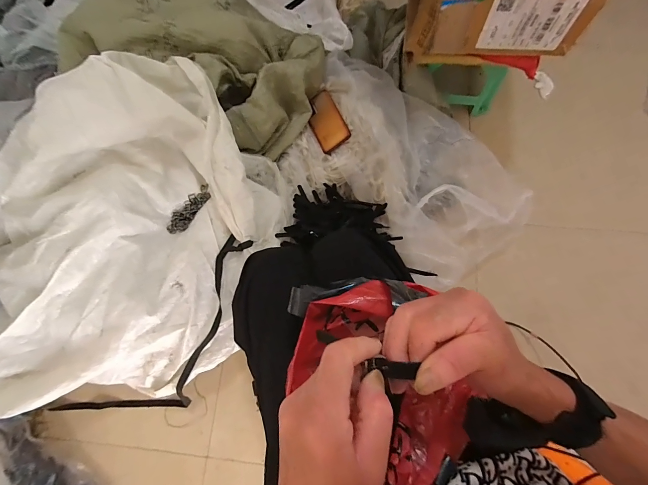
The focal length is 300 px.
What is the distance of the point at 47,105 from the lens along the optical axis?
55.9 centimetres

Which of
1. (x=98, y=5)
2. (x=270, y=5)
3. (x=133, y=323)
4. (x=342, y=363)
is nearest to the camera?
(x=342, y=363)

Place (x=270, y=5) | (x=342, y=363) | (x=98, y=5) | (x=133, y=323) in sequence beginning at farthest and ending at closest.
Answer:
(x=270, y=5) → (x=98, y=5) → (x=133, y=323) → (x=342, y=363)

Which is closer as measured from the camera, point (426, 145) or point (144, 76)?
point (144, 76)

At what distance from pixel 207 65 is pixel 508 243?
2.581 feet

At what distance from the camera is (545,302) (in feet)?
2.454

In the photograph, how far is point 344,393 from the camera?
162mm

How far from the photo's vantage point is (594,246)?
788 mm

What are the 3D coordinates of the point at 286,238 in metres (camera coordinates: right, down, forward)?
(-0.086, -0.009, 0.691)

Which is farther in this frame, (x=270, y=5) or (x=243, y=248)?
(x=270, y=5)

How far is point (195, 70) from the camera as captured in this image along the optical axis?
0.597 metres

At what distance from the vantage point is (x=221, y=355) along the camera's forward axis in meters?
0.586

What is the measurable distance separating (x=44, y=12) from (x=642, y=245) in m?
1.662

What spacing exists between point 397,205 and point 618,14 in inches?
42.96

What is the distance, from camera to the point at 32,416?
2.254 feet

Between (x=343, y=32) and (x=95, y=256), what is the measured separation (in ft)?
2.551

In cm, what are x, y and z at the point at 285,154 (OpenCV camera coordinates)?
(-9.3, -21.3, 72.5)

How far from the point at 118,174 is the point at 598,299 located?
1.184m

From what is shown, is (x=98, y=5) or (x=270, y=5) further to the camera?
(x=270, y=5)

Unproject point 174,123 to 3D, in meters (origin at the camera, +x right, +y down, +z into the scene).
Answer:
(-0.302, -0.241, 0.608)

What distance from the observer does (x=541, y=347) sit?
67.7 centimetres

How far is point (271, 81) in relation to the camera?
2.123 feet

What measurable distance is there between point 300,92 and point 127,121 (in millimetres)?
355
